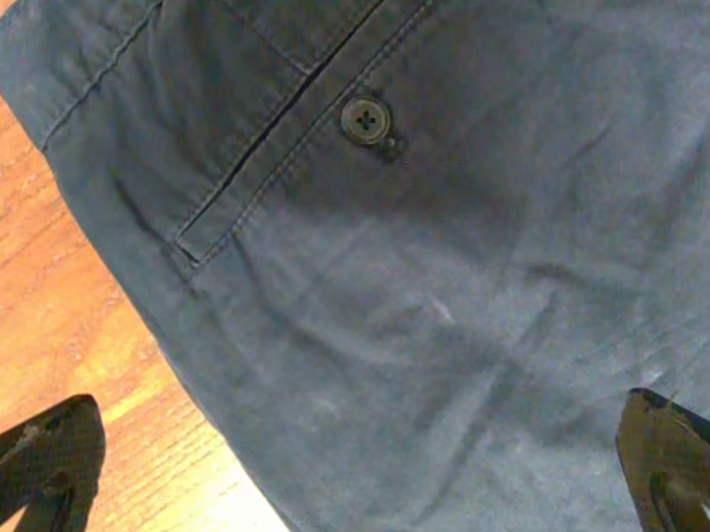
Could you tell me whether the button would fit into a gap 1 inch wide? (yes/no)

Yes.

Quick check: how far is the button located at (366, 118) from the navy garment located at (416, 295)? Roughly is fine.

2 inches.

